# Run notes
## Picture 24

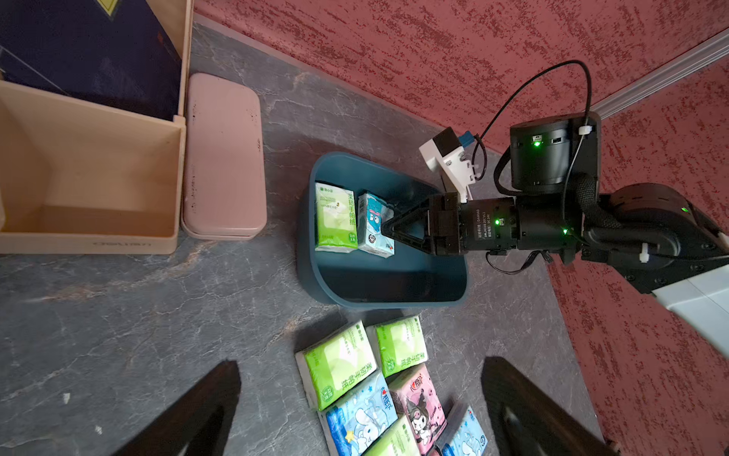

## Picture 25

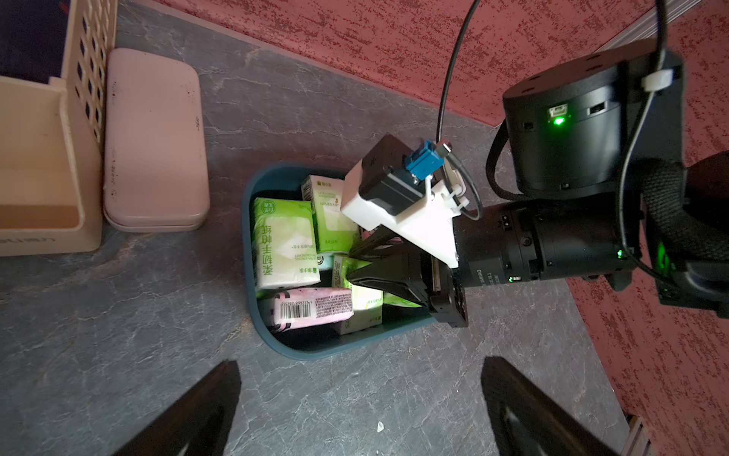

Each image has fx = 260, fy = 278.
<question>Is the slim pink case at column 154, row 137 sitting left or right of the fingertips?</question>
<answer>left</answer>
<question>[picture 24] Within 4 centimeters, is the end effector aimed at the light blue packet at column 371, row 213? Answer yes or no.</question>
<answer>No.</answer>
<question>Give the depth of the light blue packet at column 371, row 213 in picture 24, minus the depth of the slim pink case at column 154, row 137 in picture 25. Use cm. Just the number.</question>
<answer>11.4</answer>
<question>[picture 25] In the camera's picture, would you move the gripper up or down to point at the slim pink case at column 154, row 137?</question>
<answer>up</answer>
